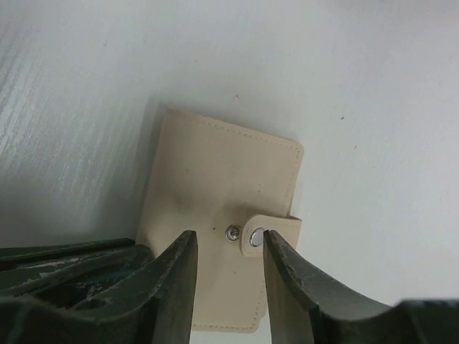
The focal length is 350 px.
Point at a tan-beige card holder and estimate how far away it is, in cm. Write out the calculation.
Position in the image: (226, 167)
Opposite edges: (196, 329), (242, 127)
Size in the image = sqrt((242 - 196)^2 + (329 - 127)^2) = 207 px
Actual size ≈ 10.4 cm
Depth = focal length * actual size / size in the image = 350 * 10.4 / 207 = 17.6 cm
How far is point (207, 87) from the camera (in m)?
0.17
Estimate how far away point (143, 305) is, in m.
0.07
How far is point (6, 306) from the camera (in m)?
0.03
